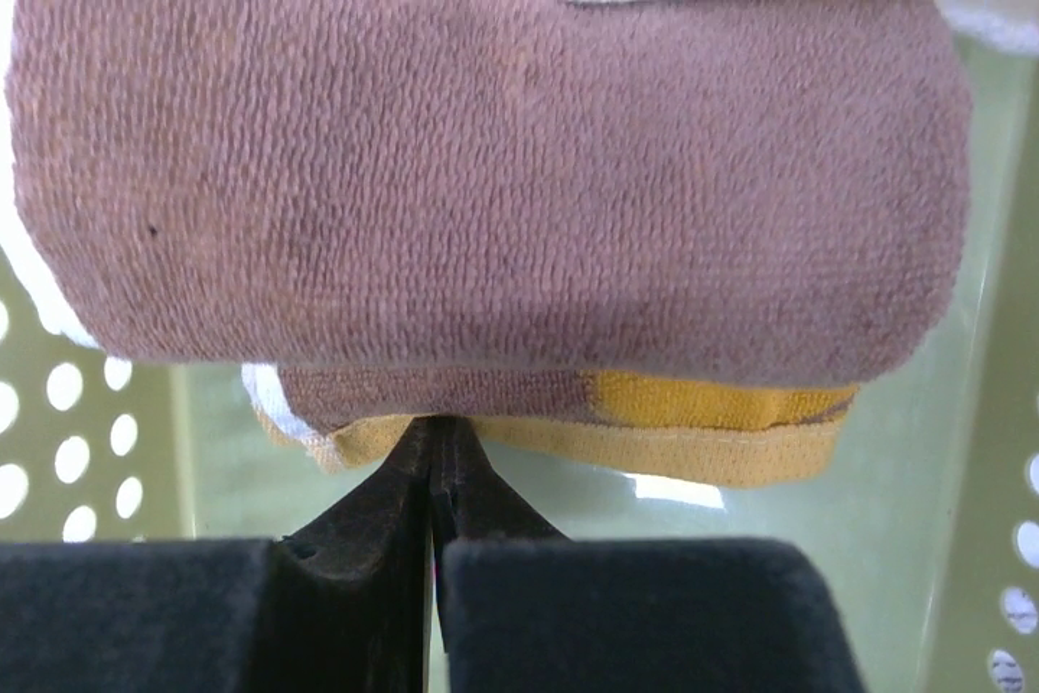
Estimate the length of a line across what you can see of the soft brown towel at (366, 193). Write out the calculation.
Actual span ~ 12.5 cm
Opposite edges: (18, 193), (966, 193)
Span in pixels = 966 - 18 = 948 px
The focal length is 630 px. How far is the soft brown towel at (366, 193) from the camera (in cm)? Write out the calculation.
Distance from the camera = focal length * actual span / span in pixels = 630 * 12.5 / 948 = 8.3 cm
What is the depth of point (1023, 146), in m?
0.13
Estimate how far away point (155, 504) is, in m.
0.15
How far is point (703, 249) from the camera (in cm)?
8.7
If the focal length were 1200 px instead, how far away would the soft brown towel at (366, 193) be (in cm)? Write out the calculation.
Distance from the camera = focal length * actual span / span in pixels = 1200 * 12.5 / 948 = 15.8 cm
